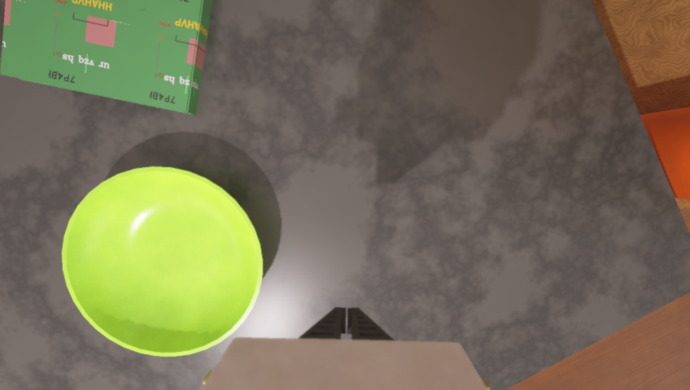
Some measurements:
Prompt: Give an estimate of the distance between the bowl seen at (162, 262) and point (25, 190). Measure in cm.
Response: Roughly 12.3cm

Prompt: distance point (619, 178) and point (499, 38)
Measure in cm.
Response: Roughly 16.0cm

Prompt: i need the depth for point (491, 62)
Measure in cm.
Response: Roughly 24.0cm

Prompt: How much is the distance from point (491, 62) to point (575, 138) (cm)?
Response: Roughly 9.8cm

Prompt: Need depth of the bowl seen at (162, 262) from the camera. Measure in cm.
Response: Roughly 24.6cm

